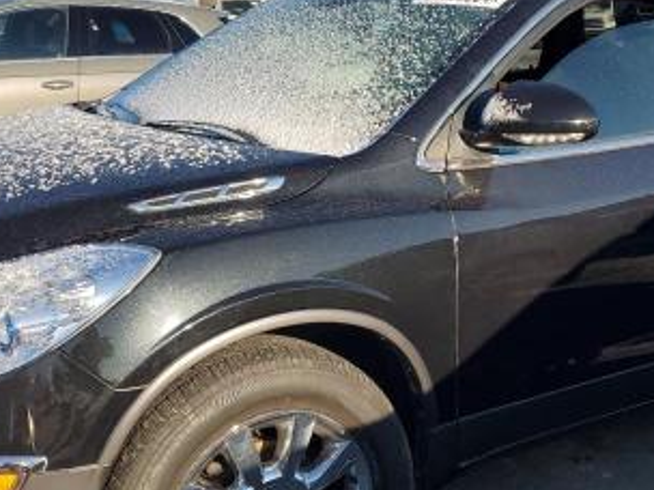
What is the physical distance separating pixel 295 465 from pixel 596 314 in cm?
109

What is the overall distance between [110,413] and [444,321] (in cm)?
95

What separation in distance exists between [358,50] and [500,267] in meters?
0.88

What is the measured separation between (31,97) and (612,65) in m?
5.61

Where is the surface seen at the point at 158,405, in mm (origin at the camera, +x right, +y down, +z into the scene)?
(-383, 365, 2536)

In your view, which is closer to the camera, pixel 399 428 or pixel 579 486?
pixel 399 428

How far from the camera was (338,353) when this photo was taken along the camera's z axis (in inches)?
113

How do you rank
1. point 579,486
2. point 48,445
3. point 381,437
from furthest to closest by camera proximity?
point 579,486, point 381,437, point 48,445

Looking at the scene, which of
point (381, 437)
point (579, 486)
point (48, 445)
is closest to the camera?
point (48, 445)

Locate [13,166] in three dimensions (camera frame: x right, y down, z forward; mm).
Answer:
(-832, -209, 2991)

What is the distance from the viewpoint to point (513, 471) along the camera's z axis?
3.97 metres

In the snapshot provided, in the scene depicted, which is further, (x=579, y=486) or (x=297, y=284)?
(x=579, y=486)

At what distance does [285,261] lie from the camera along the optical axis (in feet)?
8.69

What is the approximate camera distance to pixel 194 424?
2535 millimetres

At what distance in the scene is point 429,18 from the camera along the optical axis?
3.41 meters

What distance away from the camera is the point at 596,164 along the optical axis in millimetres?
3251

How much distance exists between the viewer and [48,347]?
7.87 feet

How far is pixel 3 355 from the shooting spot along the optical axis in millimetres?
2395

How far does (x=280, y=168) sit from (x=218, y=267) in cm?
41

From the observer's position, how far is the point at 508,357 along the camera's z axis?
3.11 metres

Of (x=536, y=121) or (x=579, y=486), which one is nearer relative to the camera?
(x=536, y=121)

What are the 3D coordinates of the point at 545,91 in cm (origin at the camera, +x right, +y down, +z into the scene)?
(59, -42, 297)

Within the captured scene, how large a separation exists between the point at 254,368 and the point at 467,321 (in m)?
0.68
